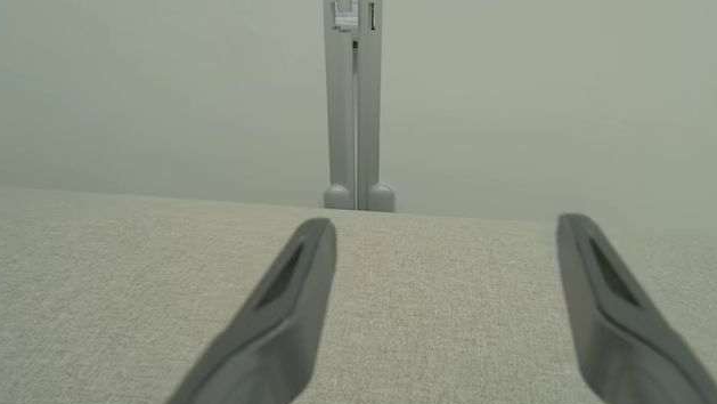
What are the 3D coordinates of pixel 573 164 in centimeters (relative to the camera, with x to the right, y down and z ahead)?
(28.1, -4.8, 70.4)

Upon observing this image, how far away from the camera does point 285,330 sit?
86mm

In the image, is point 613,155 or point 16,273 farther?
point 613,155

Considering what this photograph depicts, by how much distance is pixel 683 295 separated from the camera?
36.5cm

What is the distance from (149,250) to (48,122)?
1.597 feet

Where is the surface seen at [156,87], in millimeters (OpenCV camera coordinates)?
(-255, -147, 746)

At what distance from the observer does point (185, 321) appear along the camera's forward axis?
0.335m

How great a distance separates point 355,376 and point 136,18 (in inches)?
23.09

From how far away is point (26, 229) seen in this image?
0.442m

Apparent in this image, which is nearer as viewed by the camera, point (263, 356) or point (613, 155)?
point (263, 356)

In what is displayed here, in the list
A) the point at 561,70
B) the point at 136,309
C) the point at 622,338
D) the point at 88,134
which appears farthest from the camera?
the point at 88,134

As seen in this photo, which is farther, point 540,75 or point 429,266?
point 540,75

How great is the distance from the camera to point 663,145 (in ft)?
2.201

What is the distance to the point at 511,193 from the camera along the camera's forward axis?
2.412ft

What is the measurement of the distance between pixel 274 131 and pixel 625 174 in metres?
0.462

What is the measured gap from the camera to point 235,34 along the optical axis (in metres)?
0.700

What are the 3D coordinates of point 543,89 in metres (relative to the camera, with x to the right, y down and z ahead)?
(0.228, -0.139, 0.669)

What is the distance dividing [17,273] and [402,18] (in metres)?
0.469

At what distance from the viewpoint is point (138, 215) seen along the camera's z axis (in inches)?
18.37

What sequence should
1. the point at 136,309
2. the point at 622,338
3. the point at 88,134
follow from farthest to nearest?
the point at 88,134 → the point at 136,309 → the point at 622,338

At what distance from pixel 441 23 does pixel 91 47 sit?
439mm

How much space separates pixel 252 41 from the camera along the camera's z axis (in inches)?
27.59

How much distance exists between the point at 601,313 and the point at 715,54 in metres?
0.684
